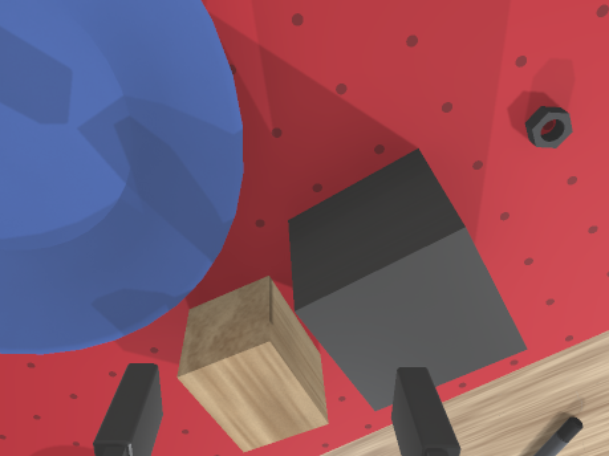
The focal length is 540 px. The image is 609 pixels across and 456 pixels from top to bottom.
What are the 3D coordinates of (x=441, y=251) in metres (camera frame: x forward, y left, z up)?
(0.159, -0.040, -0.007)

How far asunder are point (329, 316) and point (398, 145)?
72mm

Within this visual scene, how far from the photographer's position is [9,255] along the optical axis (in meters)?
0.21

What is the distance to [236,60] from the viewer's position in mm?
183

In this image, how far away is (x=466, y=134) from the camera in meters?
0.20

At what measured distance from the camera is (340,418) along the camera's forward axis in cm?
28.1

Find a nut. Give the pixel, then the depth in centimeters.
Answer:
(555,134), 20.0 centimeters

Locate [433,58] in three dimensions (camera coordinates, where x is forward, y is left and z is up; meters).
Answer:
(0.187, -0.043, 0.057)

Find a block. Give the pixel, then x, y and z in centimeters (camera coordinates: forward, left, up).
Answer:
(254, 366), at (20.1, 1.9, -5.3)

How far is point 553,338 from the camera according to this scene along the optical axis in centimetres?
25.9

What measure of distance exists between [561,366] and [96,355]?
0.23 m

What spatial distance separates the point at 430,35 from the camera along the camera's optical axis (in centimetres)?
18.3

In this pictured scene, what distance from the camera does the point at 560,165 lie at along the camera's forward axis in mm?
211

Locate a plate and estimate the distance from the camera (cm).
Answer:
(33, 139), 18.8 cm

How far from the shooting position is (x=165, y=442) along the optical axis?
284mm
